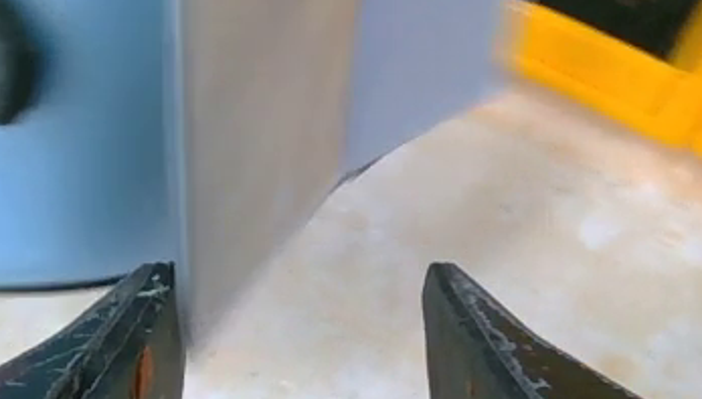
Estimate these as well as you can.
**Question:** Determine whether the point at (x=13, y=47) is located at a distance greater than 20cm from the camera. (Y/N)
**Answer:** N

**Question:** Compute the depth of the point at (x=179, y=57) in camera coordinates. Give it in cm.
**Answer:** Approximately 12cm

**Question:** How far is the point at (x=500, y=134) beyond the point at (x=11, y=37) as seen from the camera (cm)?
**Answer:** Approximately 25cm

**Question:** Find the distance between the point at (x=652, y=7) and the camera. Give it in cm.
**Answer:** Approximately 37cm

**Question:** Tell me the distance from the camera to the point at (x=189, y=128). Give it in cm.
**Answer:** Approximately 13cm

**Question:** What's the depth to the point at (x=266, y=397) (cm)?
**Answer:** Approximately 35cm

